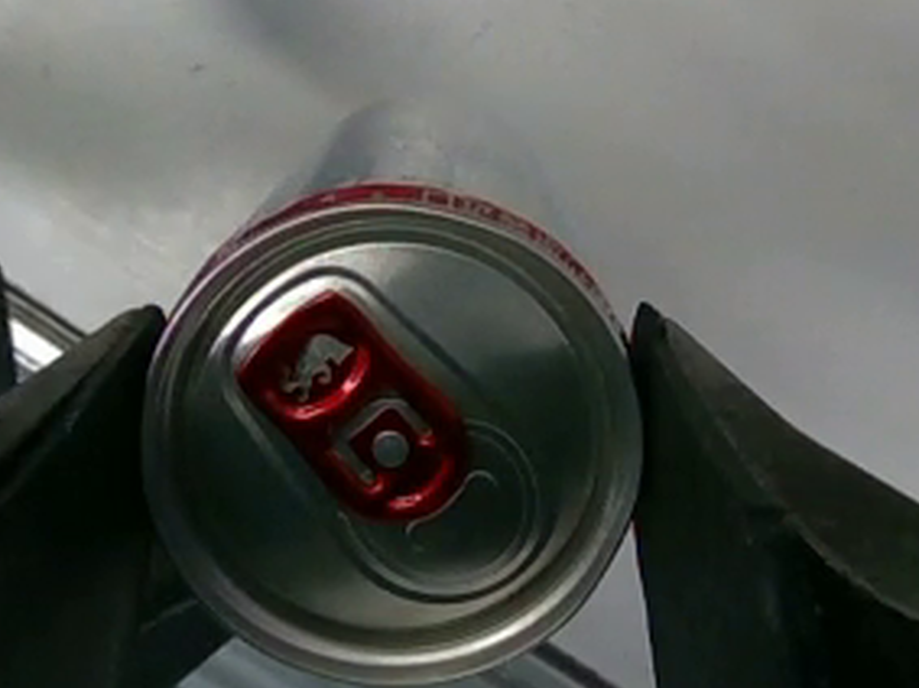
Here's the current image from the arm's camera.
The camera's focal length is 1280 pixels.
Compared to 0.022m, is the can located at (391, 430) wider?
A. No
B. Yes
B
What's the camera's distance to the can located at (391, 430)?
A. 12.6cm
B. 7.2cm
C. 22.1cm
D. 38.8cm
A
